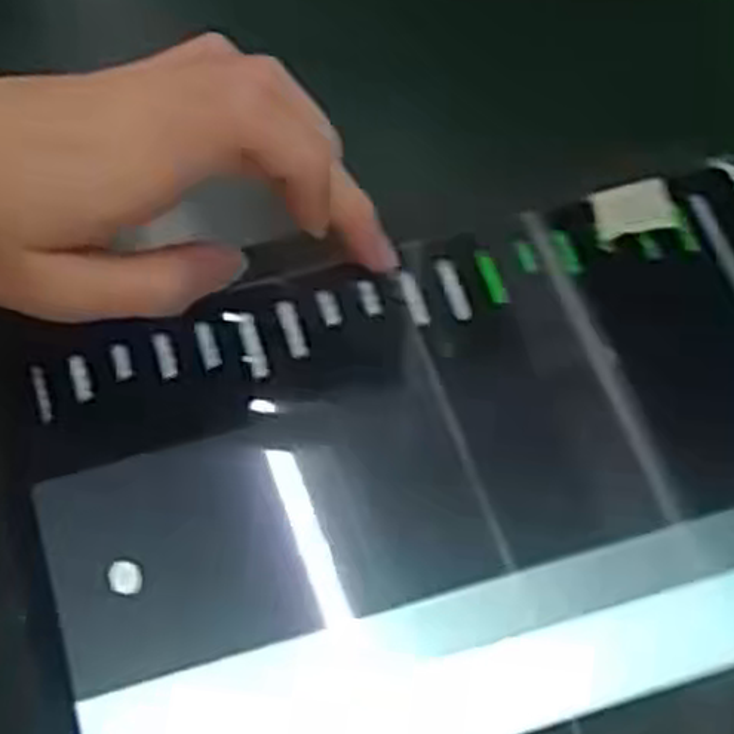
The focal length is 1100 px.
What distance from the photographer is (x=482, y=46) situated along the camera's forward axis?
37.28 inches

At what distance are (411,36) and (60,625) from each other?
74.8 centimetres

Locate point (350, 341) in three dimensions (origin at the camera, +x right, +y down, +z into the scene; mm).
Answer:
(-5, -7, 348)

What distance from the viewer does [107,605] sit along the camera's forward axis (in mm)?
307

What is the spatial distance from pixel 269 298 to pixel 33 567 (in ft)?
0.358

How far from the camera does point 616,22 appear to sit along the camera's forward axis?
0.907 metres

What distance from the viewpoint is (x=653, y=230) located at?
1.210ft

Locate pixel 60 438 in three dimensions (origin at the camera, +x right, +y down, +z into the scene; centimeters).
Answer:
(-9.2, 2.2, 33.0)

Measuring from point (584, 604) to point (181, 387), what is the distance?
0.137 m

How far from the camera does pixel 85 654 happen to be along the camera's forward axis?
0.299m

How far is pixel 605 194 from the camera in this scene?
14.76 inches

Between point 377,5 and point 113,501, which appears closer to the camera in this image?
point 113,501

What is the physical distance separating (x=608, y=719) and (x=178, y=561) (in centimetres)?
12.8

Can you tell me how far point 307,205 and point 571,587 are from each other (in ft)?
0.424

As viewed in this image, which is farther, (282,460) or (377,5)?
(377,5)

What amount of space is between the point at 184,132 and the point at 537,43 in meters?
0.714

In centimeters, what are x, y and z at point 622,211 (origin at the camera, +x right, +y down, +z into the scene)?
(8.4, -5.0, 37.3)

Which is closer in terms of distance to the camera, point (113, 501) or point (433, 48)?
point (113, 501)

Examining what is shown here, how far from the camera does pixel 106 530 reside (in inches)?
12.47

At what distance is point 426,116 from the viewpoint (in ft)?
3.289

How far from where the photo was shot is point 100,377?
0.341 meters
